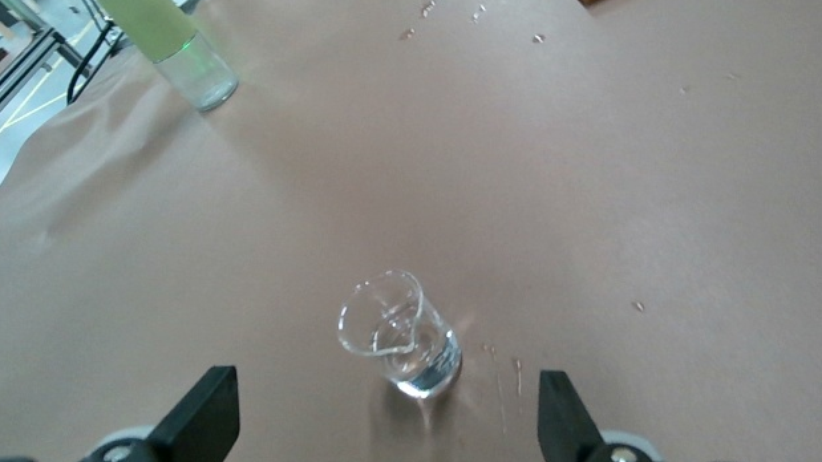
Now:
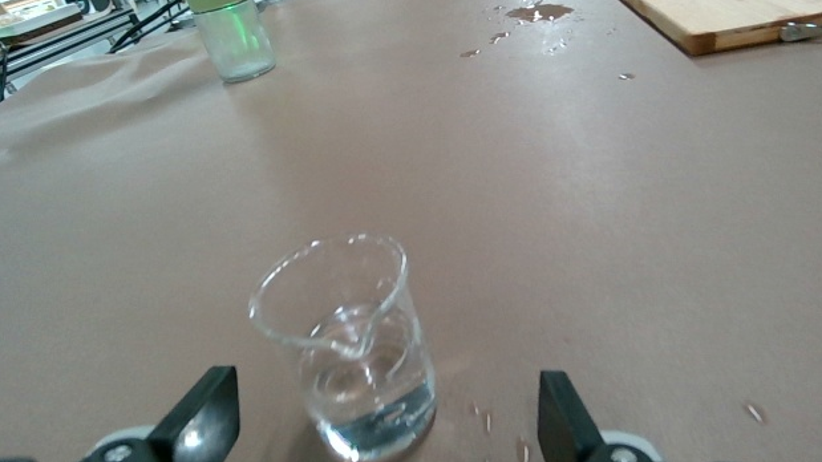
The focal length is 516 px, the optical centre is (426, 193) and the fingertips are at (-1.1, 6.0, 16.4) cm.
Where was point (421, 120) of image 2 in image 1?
[387, 119]
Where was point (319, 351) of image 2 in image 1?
[387, 354]
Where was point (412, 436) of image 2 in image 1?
[452, 373]
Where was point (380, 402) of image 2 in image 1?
[429, 361]
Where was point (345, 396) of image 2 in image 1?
[408, 366]
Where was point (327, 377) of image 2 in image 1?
[392, 354]
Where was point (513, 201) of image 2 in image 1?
[477, 185]
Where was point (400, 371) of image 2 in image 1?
[436, 341]
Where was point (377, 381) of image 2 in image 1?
[426, 352]
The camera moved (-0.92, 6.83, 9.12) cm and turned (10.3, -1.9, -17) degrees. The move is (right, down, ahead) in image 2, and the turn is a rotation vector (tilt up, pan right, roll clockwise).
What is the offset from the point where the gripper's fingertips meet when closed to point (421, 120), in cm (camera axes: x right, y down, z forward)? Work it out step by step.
Match in image 1: (387, 119)
Lens distortion: small
Corrected for the turn = (387, 119) rotated by (-10.3, 1.9, 17) degrees = (414, 205)
Disparity in y = 205 - 120 = 85 px
Pixels from centre = 205 - 193 = 12 px
Depth = (focal length × move down - pixels from centre × move ahead) / disparity = (516 × 6.83 - 12 × 9.12) / 85 = (3524.28 - 109.44) / 85 = 3414.84 / 85 = 40.2 cm
Right of the camera = (x - centre x) × depth / focal length = (421 - 426) × 40.2 / 516 = -0.4 cm
Down from the camera = (y - centre y) × depth / focal length = (120 - 193) × 40.2 / 516 = -5.7 cm
From the fingertips = (right, down, depth) - fingertips = (-0.4, -5.7, 40.2) - (-1.1, 6.0, 16.4) = (0.7, -11.7, 23.8) cm
Between the fingers? no
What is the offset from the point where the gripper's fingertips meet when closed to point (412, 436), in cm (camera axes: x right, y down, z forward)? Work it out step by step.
Match in image 1: (452, 373)
Lens distortion: small
Corrected for the turn = (452, 373) rotated by (-10.3, 1.9, 17) degrees = (399, 486)
Disparity in y = 486 - 436 = 50 px
Pixels from centre = 486 - 193 = 293 px
Depth = (focal length × move down - pixels from centre × move ahead) / disparity = (516 × 6.83 - 293 × 9.12) / 50 = (3524.28 - 2672.16) / 50 = 852.12 / 50 = 17.0 cm
Right of the camera = (x - centre x) × depth / focal length = (412 - 426) × 17.0 / 516 = -0.5 cm
Down from the camera = (y - centre y) × depth / focal length = (436 - 193) × 17.0 / 516 = 8.0 cm
From the fingertips = (right, down, depth) - fingertips = (-0.5, 8.0, 17.0) - (-1.1, 6.0, 16.4) = (0.6, 2.0, 0.6) cm
Between the fingers? no
